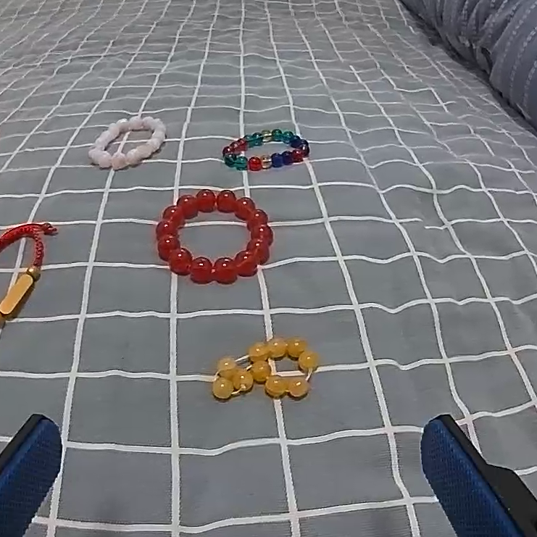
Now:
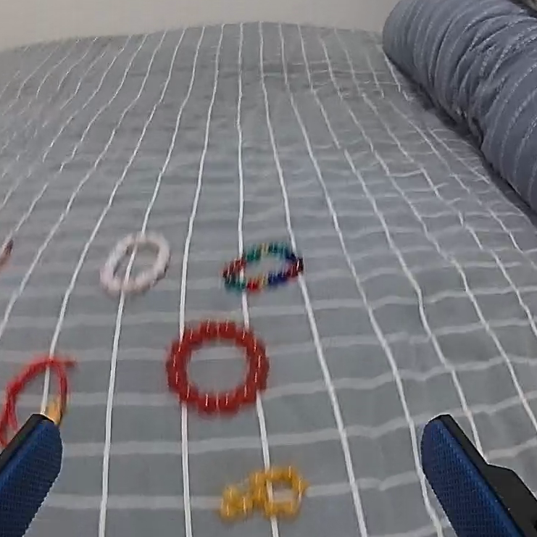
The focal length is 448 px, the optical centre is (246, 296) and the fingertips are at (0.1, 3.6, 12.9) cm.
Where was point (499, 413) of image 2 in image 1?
[525, 306]
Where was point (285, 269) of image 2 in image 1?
[290, 152]
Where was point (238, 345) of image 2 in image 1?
[238, 214]
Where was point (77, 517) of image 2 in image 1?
[40, 390]
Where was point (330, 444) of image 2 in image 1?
[343, 317]
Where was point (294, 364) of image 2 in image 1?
[300, 236]
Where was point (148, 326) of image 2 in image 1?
[139, 196]
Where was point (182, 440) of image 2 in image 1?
[171, 308]
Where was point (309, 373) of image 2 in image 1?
[318, 248]
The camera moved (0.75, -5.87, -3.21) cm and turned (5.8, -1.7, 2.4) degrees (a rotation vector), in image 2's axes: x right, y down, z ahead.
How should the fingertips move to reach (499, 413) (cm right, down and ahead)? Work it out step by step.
Match in image 1: (525, 306)
Lens distortion: too large to triangulate
Depth ≈ 26.6 cm
Right of the camera ≈ 17.5 cm
Down from the camera ≈ 8.1 cm
From the fingertips = (right, down, depth) - fingertips = (17.5, 8.1, 26.6) - (0.1, 3.6, 12.9) = (17.4, 4.5, 13.7) cm
Between the fingers? no
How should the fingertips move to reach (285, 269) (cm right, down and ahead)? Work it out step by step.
Match in image 1: (290, 152)
Lens distortion: too large to triangulate
Depth ≈ 38.9 cm
Right of the camera = (x - centre x) × depth / focal length = (285 - 246) × 38.9 / 448 = 3.4 cm
Down from the camera = (y - centre y) × depth / focal length = (269 - 296) × 38.9 / 448 = -2.3 cm
From the fingertips = (right, down, depth) - fingertips = (3.4, -2.3, 38.9) - (0.1, 3.6, 12.9) = (3.3, -5.9, 26.0) cm
Between the fingers? no
